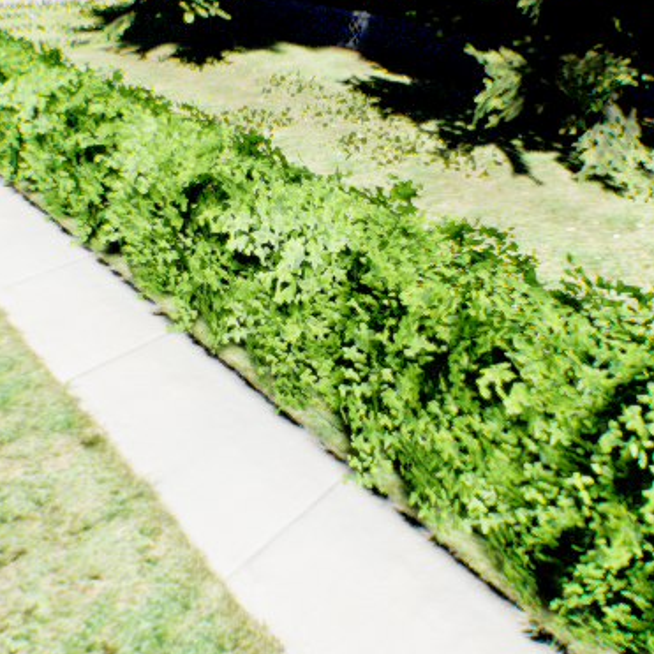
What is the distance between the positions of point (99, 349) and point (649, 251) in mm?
6656

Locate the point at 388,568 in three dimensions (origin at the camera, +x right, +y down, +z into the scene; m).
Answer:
(0.37, 1.46, 3.73)

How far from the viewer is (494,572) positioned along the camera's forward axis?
3.75 m

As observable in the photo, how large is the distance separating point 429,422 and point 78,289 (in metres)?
4.06

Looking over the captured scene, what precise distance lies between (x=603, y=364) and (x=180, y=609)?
2.71 meters

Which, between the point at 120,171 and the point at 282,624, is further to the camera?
the point at 120,171

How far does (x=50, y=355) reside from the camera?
197 inches

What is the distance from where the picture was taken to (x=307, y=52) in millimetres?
15856

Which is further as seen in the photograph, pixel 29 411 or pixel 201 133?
pixel 201 133

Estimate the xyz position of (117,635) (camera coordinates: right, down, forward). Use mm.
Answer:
(-1172, 1681, 3310)

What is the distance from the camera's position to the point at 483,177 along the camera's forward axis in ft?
29.4

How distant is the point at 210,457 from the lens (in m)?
4.28

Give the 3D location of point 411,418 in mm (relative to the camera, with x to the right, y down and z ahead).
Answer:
(516, 545, 3632)

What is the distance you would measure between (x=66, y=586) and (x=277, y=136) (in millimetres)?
8270

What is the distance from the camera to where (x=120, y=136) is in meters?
5.19

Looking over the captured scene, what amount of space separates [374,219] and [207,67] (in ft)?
40.0

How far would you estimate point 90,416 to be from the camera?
4499mm

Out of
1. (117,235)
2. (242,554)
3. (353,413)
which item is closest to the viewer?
(242,554)

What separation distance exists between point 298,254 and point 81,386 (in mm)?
2361

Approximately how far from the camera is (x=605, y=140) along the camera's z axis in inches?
341

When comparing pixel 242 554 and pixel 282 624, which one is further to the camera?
pixel 242 554

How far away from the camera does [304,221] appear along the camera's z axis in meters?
3.73

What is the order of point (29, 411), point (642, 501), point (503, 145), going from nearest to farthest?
point (642, 501)
point (29, 411)
point (503, 145)
